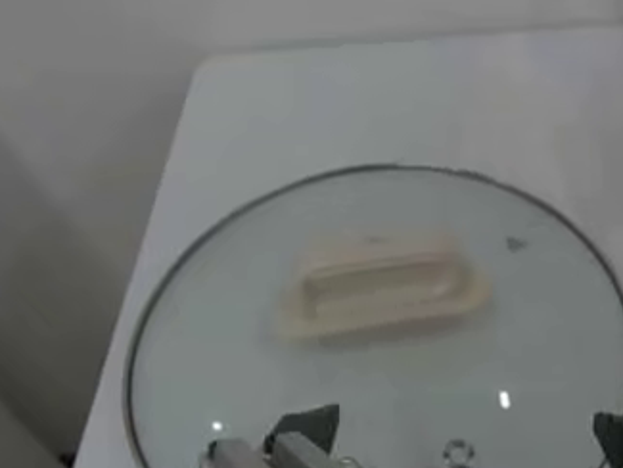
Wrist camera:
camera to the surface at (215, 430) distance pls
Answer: 319 millimetres.
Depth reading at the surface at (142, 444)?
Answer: 322 millimetres.
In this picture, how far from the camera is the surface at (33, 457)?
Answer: 795 millimetres.
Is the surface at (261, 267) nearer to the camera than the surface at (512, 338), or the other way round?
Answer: The surface at (512, 338).
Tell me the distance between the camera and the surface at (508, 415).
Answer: 297 millimetres.
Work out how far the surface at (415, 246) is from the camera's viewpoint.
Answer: 308 millimetres.
